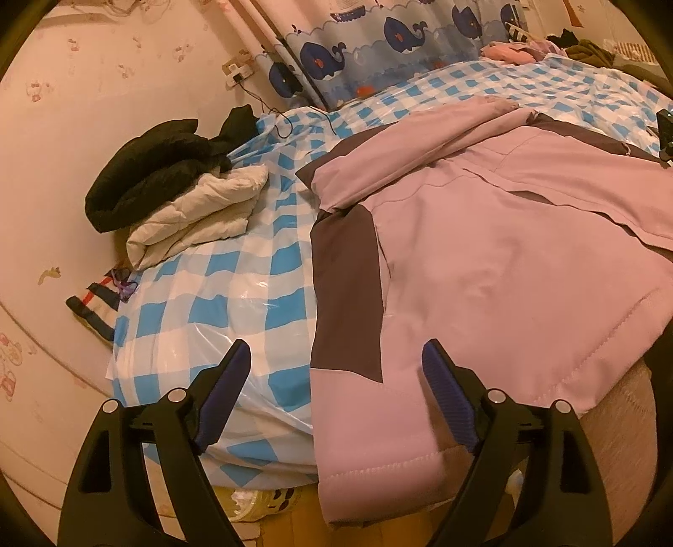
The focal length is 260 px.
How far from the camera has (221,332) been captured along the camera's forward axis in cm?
27.7

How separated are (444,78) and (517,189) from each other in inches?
34.01

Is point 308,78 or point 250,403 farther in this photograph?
point 308,78

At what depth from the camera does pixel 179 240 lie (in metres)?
0.411

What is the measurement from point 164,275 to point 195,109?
3.962 feet

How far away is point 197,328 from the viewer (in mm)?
272

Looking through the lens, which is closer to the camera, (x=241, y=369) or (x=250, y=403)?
(x=241, y=369)

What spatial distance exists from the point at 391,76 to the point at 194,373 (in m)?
1.378

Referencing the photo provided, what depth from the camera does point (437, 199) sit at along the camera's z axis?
28.4 centimetres

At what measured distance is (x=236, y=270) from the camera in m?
0.369

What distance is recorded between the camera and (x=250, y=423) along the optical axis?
0.238 meters

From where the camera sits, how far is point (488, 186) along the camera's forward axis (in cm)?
27.0

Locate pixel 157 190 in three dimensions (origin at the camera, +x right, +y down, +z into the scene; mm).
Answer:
(-301, -143, 350)

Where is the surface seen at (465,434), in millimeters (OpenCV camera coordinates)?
(41, 50, 62)

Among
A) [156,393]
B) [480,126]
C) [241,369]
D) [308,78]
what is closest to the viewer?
[241,369]

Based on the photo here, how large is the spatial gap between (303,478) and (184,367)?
28.7 cm

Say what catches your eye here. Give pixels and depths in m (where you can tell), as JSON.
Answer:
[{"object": "whale-print curtain", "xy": [379, 51]}, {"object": "folded black garment", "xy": [147, 177], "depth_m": 0.336}, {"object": "striped cloth", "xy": [93, 303]}, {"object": "large pink jacket", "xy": [484, 261]}]

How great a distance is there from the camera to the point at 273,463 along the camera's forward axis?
0.822ft
